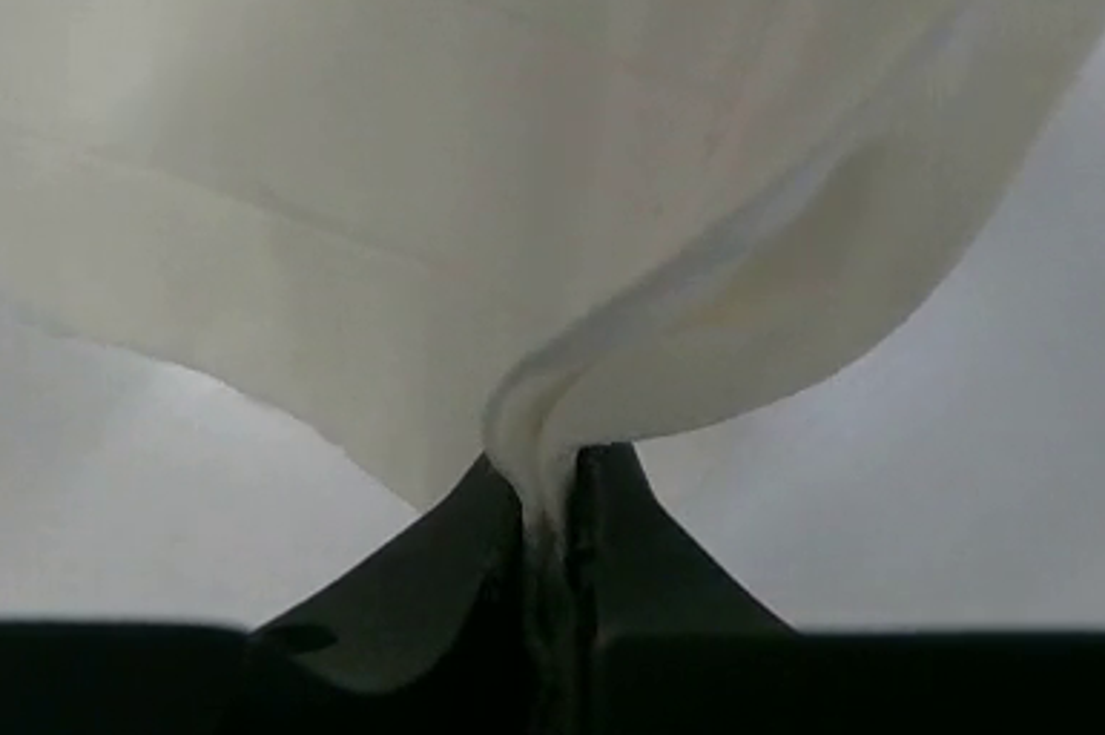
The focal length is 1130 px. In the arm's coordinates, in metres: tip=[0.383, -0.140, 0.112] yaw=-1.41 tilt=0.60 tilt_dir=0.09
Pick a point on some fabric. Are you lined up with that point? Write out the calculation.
Fabric: pixel (512, 15)
Going straight down, the gripper lands at: (561, 248)
Offset right in the image ≈ -0.009 m
Offset up in the image ≈ 0.048 m
Image right, in the arm's axes = (cos(yaw), sin(yaw)) = (cos(-1.41), sin(-1.41)) = (0.160, -0.987)
Image up, in the arm's axes = (-sin(yaw), cos(yaw)) = (0.987, 0.160)
Move = offset right × image right + offset up × image up = -0.009 × (0.160, -0.987) + 0.048 × (0.987, 0.160) = (0.046, 0.017) m
Goal = tip + move = (0.383, -0.140) + (0.046, 0.017) = (0.429, -0.123) m
Length of the move = √(0.046² + 0.017²) = 0.049 m
Lined up (within 0.02 m)? 0.049 ≥ 0.02, so no
